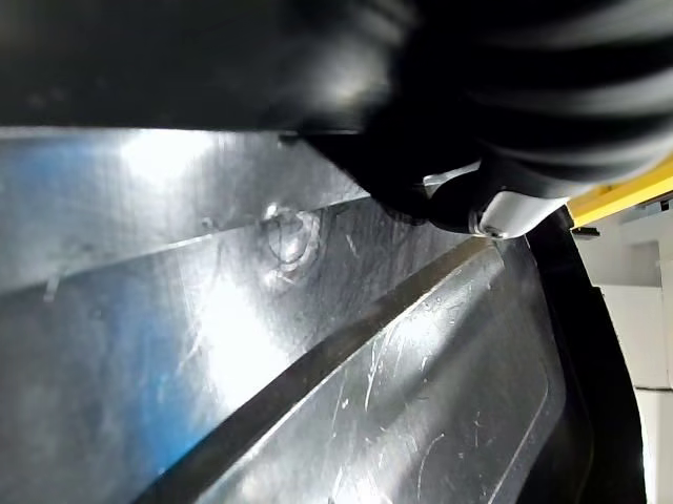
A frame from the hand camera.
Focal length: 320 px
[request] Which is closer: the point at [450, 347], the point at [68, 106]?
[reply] The point at [68, 106]
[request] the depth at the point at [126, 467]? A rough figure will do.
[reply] About 7 centimeters
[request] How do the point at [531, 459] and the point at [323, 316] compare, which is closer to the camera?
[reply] The point at [323, 316]
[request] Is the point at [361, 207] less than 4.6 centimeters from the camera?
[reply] No
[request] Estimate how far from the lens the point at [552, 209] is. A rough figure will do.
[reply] About 9 centimeters
